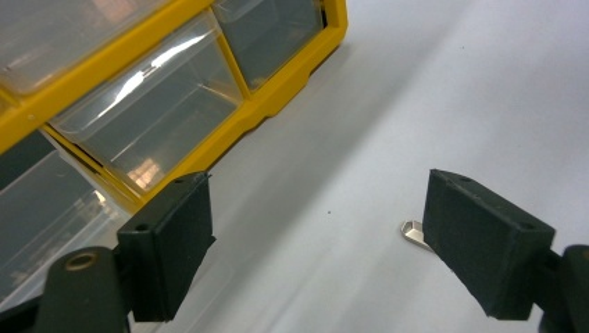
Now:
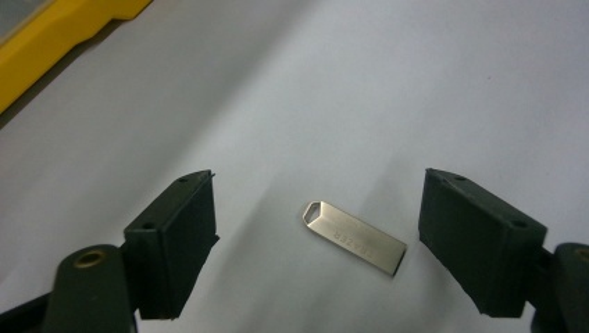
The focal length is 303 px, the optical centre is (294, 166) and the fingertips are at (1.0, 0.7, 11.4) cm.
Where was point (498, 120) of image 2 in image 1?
[528, 171]
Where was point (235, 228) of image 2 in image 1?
[354, 238]
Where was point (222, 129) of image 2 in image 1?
[340, 180]
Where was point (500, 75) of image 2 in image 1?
[527, 144]
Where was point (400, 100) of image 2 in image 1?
[458, 161]
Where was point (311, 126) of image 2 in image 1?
[400, 177]
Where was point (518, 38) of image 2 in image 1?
[537, 120]
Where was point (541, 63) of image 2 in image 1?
[554, 136]
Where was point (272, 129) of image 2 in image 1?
[374, 179]
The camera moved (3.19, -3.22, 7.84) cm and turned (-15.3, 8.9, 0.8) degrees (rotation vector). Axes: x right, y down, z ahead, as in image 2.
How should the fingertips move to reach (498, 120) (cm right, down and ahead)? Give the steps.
In image 1: (528, 171)
Lens distortion: small
Without the rotation = (528, 171) rotated by (15.3, -8.9, -0.8) degrees = (466, 89)
Shift in x = 466 - 498 = -32 px
Pixels from centre = 466 - 294 = 172 px
Depth = (focal length * move right - pixels from centre * move ahead) / shift = (303 * 3.19 - 172 * 7.84) / (-32) = (966.57 - 1348.48) / (-32) = -381.91 / (-32) = 11.9 cm
Right of the camera = (x - centre x) * depth / focal length = (498 - 294) * 11.9 / 303 = 8.0 cm
Down from the camera = (y - centre y) * depth / focal length = (120 - 166) * 11.9 / 303 = -1.8 cm
Offset = (right, down, depth) - fingertips = (8.0, -1.8, 11.9) - (1.0, 0.7, 11.4) = (7.0, -2.5, 0.5) cm
Is that point where the fingertips would close? no
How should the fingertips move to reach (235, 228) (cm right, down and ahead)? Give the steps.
In image 1: (354, 238)
Lens distortion: small
Without the rotation = (354, 238) rotated by (15.3, -8.9, -0.8) degrees = (305, 155)
Shift in y = 155 - 228 = -73 px
Pixels from centre = 155 - 166 = -11 px
Depth = (focal length * move down - pixels from centre * move ahead) / shift = (303 * (-3.22) - (-11) * 7.84) / (-73) = (-975.66 - (-86.24)) / (-73) = -889.42 / (-73) = 12.2 cm
Right of the camera = (x - centre x) * depth / focal length = (235 - 294) * 12.2 / 303 = -2.4 cm
Down from the camera = (y - centre y) * depth / focal length = (228 - 166) * 12.2 / 303 = 2.5 cm
Offset = (right, down, depth) - fingertips = (-2.4, 2.5, 12.2) - (1.0, 0.7, 11.4) = (-3.4, 1.8, 0.8) cm
Is that point where the fingertips would close? no
